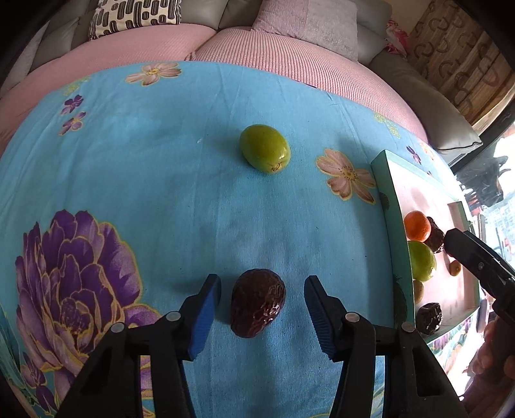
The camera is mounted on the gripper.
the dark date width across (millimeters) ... 30
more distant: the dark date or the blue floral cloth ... blue floral cloth
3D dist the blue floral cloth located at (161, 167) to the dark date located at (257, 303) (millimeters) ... 130
